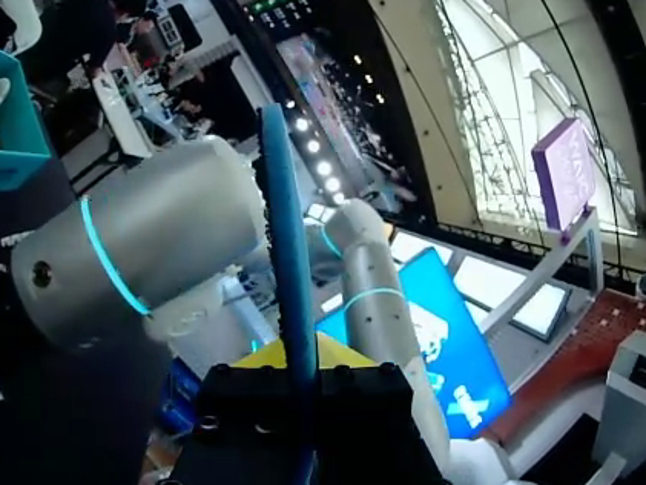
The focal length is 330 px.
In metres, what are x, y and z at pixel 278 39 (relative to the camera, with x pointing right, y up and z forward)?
(-0.840, 3.912, 5.349)

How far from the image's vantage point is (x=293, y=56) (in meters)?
5.505

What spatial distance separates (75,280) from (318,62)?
6.546m

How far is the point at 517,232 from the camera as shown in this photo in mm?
4540

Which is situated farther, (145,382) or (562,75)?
(562,75)

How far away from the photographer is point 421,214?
21.696ft

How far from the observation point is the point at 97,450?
0.396 m

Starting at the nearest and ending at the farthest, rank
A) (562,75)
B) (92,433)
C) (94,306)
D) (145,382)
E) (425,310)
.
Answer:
1. (94,306)
2. (92,433)
3. (145,382)
4. (425,310)
5. (562,75)

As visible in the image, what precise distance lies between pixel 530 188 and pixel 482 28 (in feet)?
9.231

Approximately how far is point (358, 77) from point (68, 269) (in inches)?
261.38

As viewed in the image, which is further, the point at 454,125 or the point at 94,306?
the point at 454,125

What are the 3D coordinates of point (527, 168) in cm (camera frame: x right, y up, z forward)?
(346.1, 115.7, 459.2)

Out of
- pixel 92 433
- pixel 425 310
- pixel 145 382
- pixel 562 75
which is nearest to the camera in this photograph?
pixel 92 433

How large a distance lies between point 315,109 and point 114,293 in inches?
246.55

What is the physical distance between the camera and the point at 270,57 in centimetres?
538.4

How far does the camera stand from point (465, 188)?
19.608 ft

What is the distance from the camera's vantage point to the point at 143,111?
2.409 metres

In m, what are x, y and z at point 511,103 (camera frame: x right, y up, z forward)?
(3.143, 2.181, 4.321)

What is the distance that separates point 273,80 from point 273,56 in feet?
1.662

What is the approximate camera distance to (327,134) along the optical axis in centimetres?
603.2

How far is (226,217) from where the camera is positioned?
0.602 ft

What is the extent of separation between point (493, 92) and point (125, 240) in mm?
5857
